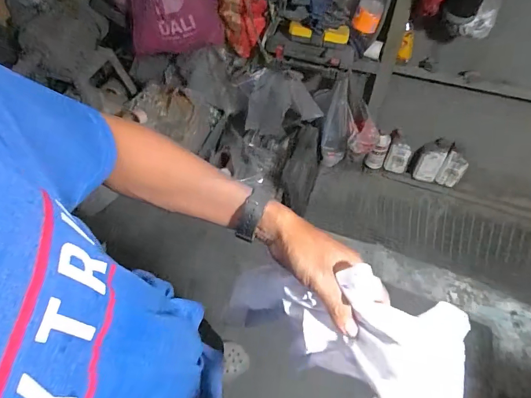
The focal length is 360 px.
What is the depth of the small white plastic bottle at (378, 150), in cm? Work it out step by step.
Edge pixels: (385, 134), (371, 169)
Actual size ≈ 16.8 cm
Apparent size = √((385 − 371)² + (169 − 134)²) = 38 px
Distance = focal length × actual size / apparent size = 360 × 16.8 / 38 = 159.2 cm
